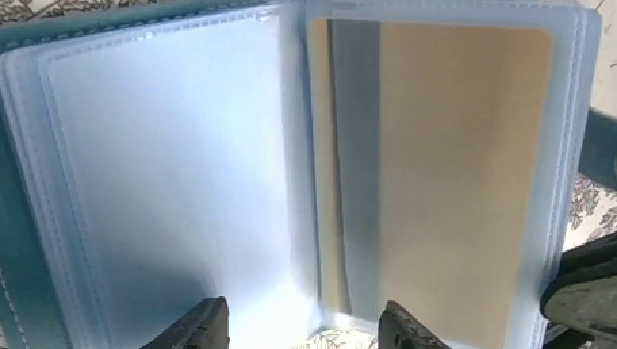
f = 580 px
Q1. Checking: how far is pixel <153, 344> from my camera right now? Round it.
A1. 4 in.

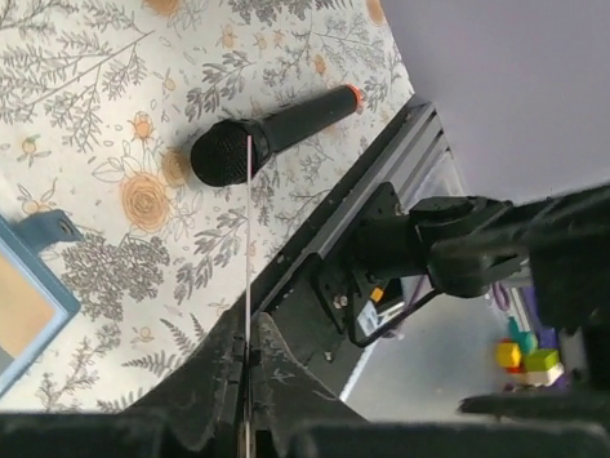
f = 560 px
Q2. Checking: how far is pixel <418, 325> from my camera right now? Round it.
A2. 27 in.

